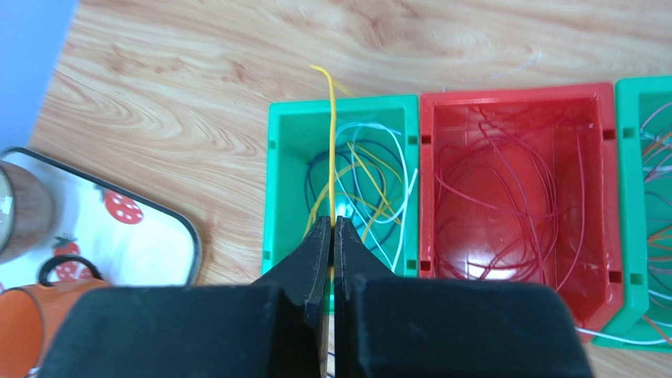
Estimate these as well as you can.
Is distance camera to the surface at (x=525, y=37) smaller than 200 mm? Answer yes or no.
no
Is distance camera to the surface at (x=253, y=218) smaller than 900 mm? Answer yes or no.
yes
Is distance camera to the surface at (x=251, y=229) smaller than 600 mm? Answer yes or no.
yes
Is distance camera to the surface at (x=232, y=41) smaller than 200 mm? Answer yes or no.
no
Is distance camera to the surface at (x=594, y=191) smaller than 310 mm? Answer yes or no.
yes
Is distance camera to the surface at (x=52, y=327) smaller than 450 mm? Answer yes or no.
yes
